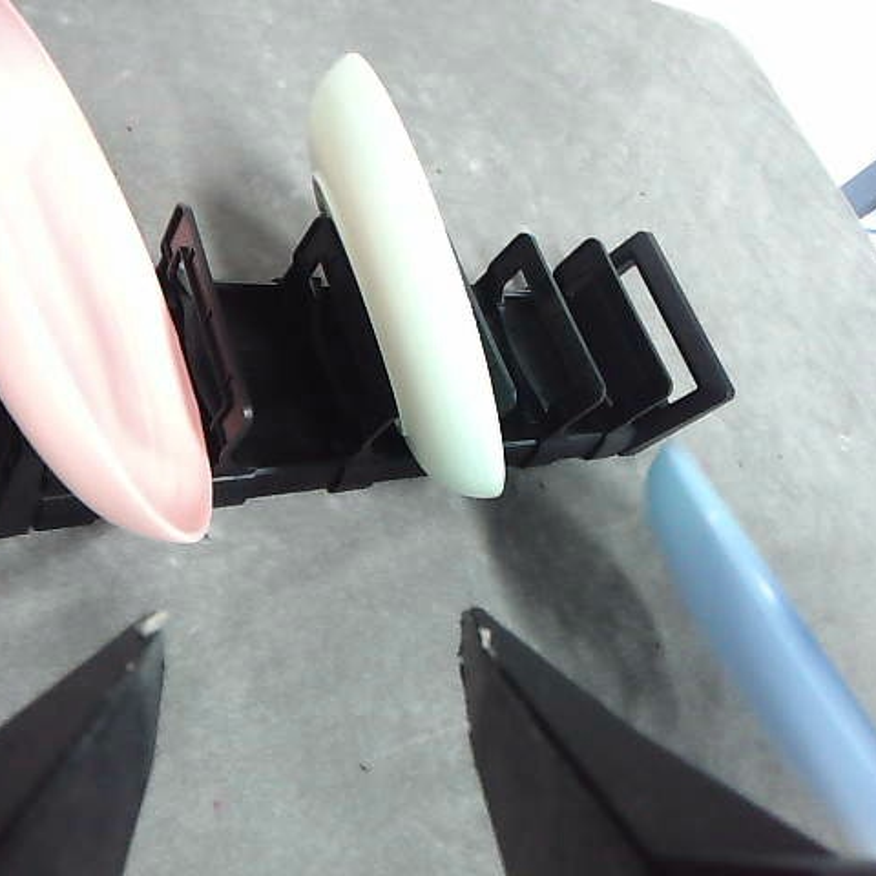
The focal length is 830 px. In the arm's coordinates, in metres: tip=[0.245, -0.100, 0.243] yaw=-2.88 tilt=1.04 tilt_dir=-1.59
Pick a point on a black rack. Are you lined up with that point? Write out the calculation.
Black rack: pixel (287, 369)
Going straight down, the gripper lands at: (53, 863)
Offset right in the image ≈ 0.073 m
Offset up in the image ≈ 0.225 m
Image right, in the arm's axes = (cos(yaw), sin(yaw)) = (cos(-2.88), sin(-2.88)) = (-0.966, -0.259)
Image up, in the arm's axes = (-sin(yaw), cos(yaw)) = (0.259, -0.966)
Move = offset right * image right + offset up * image up = 0.073 * (-0.966, -0.259) + 0.225 * (0.259, -0.966) = (-0.012, -0.236) m
New position = tip + move = (0.245, -0.100) + (-0.012, -0.236) = (0.233, -0.336) m
Length of the move = sqrt((-0.012)^2 + (-0.236)^2) = 0.236 m
Lined up (within 0.02 m)? 0.236 >= 0.02, so no
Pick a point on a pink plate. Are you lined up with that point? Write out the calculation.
Pink plate: pixel (39, 254)
Going straight down, the gripper lands at: (53, 863)
Offset right in the image ≈ -0.054 m
Offset up in the image ≈ 0.182 m
Image right, in the arm's axes = (cos(yaw), sin(yaw)) = (cos(-2.88), sin(-2.88)) = (-0.966, -0.259)
Image up, in the arm's axes = (-sin(yaw), cos(yaw)) = (0.259, -0.966)
Move = offset right * image right + offset up * image up = -0.054 * (-0.966, -0.259) + 0.182 * (0.259, -0.966) = (0.099, -0.162) m
New position = tip + move = (0.245, -0.100) + (0.099, -0.162) = (0.344, -0.262) m
Length of the move = sqrt(0.099^2 + (-0.162)^2) = 0.190 m
Lined up (within 0.02 m)? 0.190 >= 0.02, so no
